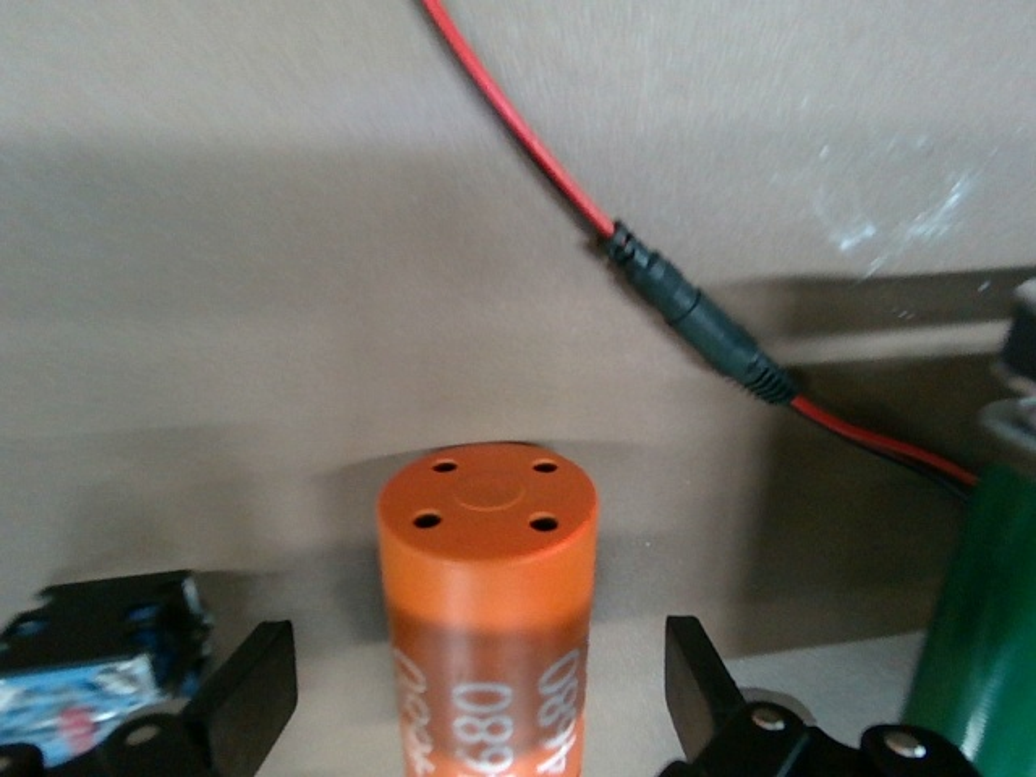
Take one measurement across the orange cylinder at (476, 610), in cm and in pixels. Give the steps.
Physical span ≈ 4.0 cm
Edges: (389, 610), (590, 610)
Span in pixels = 590 − 389 = 201 px
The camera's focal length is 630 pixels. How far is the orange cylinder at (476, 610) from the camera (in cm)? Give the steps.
Distance = focal length × physical span ÷ span in pixels = 630 × 4.0 ÷ 201 = 12.5 cm
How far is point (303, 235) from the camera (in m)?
0.125
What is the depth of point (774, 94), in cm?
12.7
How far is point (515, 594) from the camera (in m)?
0.114
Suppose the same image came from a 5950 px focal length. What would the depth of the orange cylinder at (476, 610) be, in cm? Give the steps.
Distance = focal length × physical span ÷ span in pixels = 5950 × 4.0 ÷ 201 = 118.4 cm
